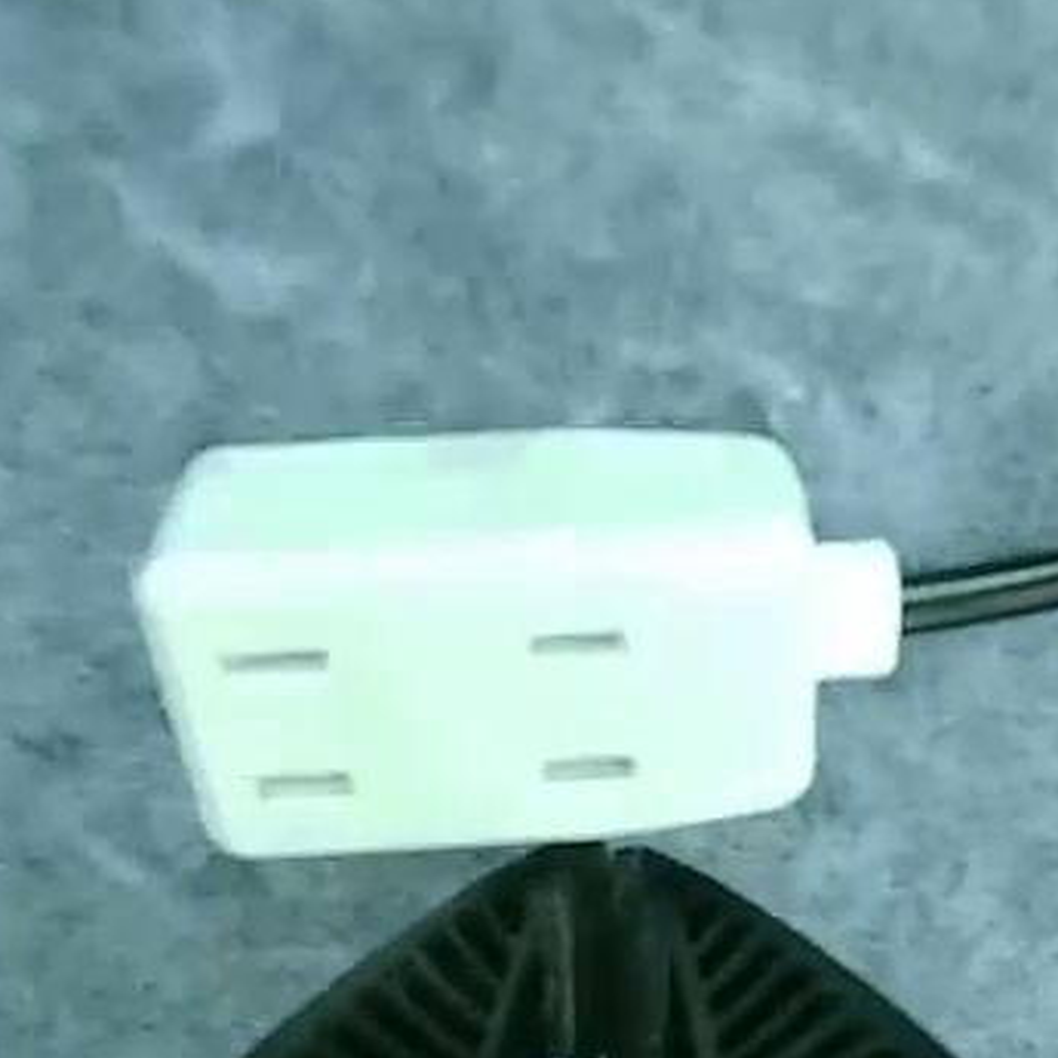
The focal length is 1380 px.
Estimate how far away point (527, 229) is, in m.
0.115
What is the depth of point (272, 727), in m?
0.127
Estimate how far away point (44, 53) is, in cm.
10.8
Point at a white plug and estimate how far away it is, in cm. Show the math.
Location: (478, 638)
Endpoints: (152, 656), (898, 616)
Apparent span = sqrt((898 - 152)**2 + (656 - 616)**2) = 747 px
Actual span ~ 6.7 cm
Distance from the camera = focal length * actual span / apparent span = 1380 * 6.7 / 747 = 12.4 cm
